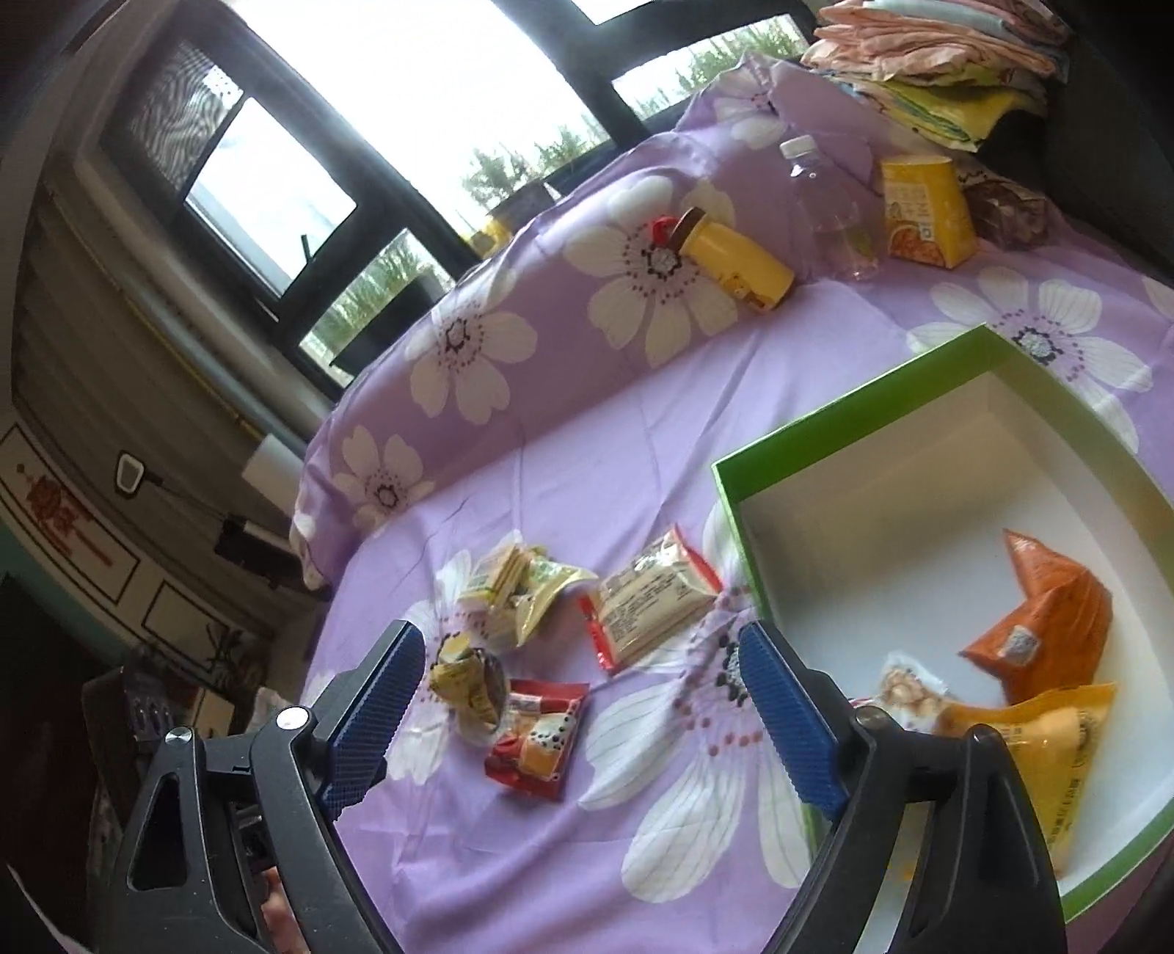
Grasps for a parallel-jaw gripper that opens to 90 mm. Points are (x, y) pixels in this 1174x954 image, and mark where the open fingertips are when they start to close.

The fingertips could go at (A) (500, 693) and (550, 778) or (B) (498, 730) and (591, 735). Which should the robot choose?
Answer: B

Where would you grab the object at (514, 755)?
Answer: [[518, 796], [556, 677]]

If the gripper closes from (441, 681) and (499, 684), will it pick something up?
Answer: Yes

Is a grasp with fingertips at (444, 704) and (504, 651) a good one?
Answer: Yes

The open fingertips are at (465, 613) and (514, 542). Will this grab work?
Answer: No

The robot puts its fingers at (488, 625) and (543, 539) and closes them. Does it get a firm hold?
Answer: Yes

